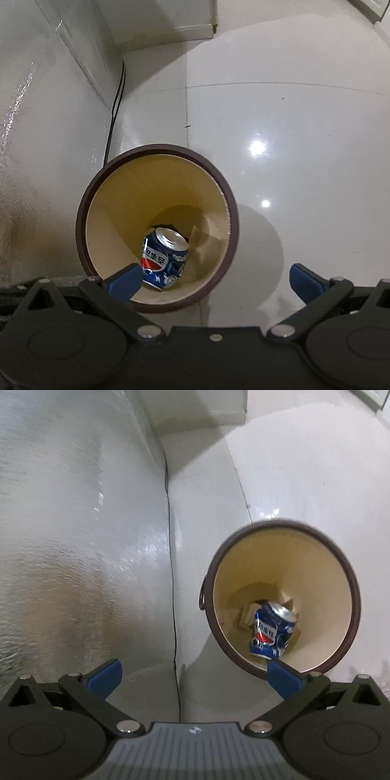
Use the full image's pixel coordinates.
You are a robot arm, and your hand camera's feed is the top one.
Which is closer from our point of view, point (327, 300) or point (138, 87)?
point (327, 300)

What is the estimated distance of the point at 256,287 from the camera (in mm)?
506

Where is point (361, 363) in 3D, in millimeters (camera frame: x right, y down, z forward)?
(38, 40, 31)

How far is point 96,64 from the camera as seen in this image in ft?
1.81

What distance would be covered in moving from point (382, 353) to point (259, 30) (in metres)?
1.12

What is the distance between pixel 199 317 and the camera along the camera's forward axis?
49.7cm

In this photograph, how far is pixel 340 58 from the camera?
71.5 centimetres

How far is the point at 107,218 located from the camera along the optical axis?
1.260 feet

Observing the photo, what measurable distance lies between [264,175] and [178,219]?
25.7cm

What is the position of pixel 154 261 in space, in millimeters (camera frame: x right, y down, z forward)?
(-73, 117, 393)

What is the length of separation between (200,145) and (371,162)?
1.799 ft

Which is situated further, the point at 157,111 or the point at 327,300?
the point at 157,111

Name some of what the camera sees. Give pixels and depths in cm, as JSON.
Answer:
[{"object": "round waste bin", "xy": [95, 192], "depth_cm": 34.3}, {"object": "floor", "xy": [320, 119], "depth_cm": 62.6}, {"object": "blue soda can", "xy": [165, 260], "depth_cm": 40.1}]

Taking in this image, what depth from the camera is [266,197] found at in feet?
1.88

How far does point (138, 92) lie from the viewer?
0.73 m

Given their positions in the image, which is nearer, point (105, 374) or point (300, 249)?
point (105, 374)

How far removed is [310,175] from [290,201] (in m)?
0.10

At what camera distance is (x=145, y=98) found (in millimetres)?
716
